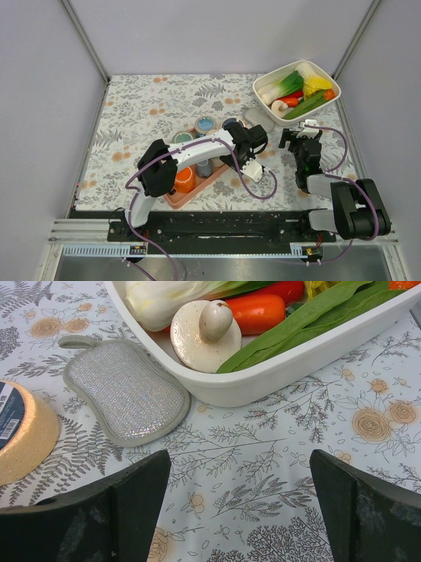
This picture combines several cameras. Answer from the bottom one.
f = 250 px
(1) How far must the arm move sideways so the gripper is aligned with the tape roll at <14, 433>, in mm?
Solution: left by 195 mm
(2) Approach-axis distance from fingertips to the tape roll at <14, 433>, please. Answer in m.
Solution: 0.051 m
